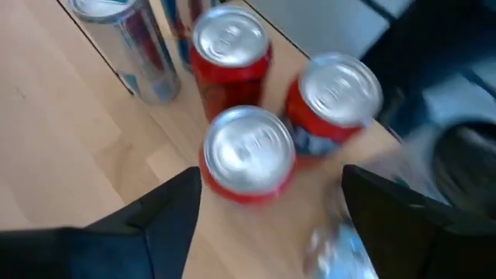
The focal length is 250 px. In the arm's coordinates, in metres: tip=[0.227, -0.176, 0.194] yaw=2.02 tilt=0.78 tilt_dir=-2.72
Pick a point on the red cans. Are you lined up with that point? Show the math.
Red cans: pixel (248, 151)
Spot straight below the gripper: (264, 198)
Error right in the image ≈ -0.010 m
Error up in the image ≈ 0.026 m
Image right, in the arm's axes = (cos(yaw), sin(yaw)) = (cos(2.02), sin(2.02)) = (-0.434, 0.901)
Image up, in the arm's axes = (-sin(yaw), cos(yaw)) = (-0.901, -0.434)
Move = error right × image right + error up × image up = -0.010 × (-0.434, 0.901) + 0.026 × (-0.901, -0.434) = (-0.019, -0.020) m
New position = tip + move = (0.227, -0.176) + (-0.019, -0.020) = (0.208, -0.196) m
Distance to move = √((-0.019)² + (-0.020)²) = 0.028 m
Lined up (within 0.02 m)? 0.028 ≥ 0.02, so no
